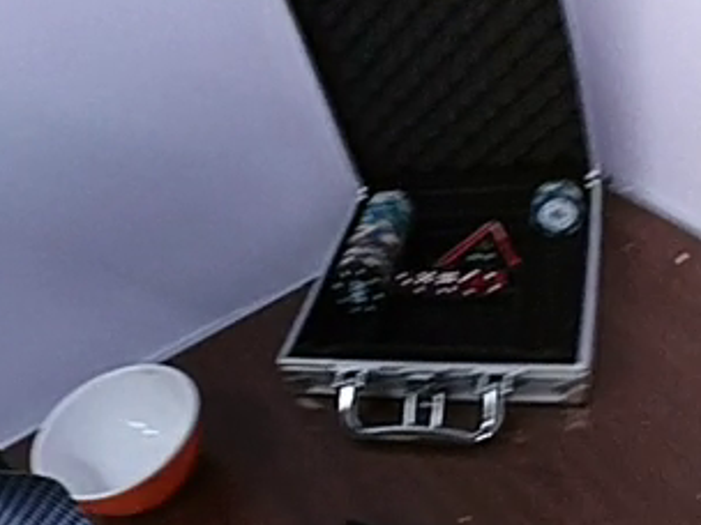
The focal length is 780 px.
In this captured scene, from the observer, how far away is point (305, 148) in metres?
0.679

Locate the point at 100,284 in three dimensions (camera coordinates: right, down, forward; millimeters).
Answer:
(-210, 17, 636)

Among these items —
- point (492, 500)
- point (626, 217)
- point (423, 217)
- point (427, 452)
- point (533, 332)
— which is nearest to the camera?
point (492, 500)

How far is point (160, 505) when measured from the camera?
48.7 cm

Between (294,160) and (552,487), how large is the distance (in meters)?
0.369

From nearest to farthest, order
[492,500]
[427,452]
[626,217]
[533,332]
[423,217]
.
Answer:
[492,500] → [427,452] → [533,332] → [626,217] → [423,217]

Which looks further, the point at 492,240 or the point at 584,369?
the point at 492,240

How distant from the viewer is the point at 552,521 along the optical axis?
0.408 metres

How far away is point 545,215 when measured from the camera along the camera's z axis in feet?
1.936

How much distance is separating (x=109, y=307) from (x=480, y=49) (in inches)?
14.64

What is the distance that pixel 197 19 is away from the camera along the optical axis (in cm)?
58.6

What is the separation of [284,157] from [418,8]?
0.625ft

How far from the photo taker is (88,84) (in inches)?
22.27

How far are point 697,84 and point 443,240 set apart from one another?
9.19 inches

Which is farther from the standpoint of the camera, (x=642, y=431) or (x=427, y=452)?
(x=427, y=452)

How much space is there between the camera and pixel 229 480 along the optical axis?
1.612 feet

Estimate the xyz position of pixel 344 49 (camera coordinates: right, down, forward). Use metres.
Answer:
(-0.001, -0.163, 0.587)

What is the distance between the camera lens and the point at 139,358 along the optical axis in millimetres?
683

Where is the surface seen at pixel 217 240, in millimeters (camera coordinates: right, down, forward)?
(-115, -19, 673)

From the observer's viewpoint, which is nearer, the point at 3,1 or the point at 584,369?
the point at 584,369

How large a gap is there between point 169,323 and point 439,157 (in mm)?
277

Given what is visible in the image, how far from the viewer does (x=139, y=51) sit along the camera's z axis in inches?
22.65

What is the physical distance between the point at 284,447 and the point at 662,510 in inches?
9.61
